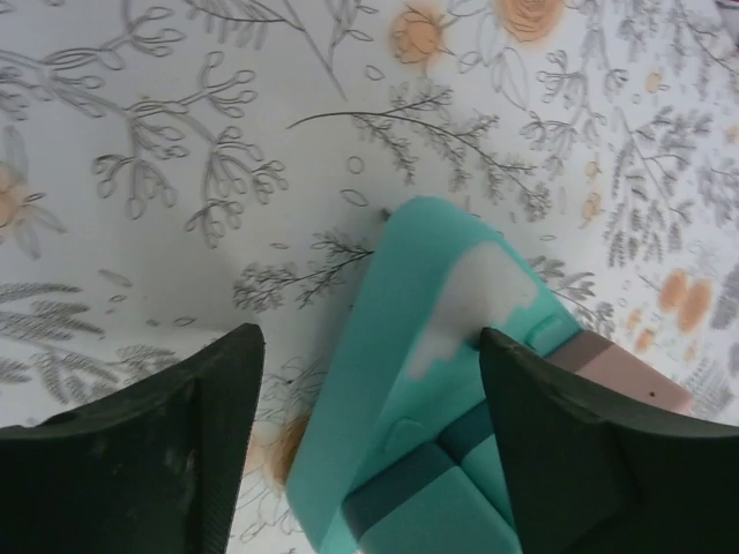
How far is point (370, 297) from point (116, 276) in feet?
0.250

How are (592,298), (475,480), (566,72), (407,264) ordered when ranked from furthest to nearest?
(592,298)
(566,72)
(475,480)
(407,264)

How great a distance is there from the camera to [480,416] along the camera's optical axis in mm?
173

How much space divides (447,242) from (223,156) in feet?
0.234

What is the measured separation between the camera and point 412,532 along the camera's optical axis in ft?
0.488

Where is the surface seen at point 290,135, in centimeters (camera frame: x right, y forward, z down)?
(-2.4, 14.3, -4.5)

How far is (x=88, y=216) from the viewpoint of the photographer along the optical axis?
0.402 feet

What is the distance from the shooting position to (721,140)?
0.883ft

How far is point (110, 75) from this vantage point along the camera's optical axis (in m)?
0.115

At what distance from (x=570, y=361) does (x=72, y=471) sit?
15.9cm

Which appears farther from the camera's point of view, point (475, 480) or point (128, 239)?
point (475, 480)

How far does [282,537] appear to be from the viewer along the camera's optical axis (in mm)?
193

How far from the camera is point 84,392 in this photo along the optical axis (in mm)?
136

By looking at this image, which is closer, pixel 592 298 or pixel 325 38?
pixel 325 38

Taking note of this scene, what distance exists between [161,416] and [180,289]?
68 mm

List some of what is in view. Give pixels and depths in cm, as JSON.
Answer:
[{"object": "socket", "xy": [416, 382], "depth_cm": 14.2}, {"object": "pink plug", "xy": [624, 369], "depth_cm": 16.4}]

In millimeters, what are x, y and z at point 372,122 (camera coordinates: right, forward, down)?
(2, 155, -53)

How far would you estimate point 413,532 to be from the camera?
0.149 meters
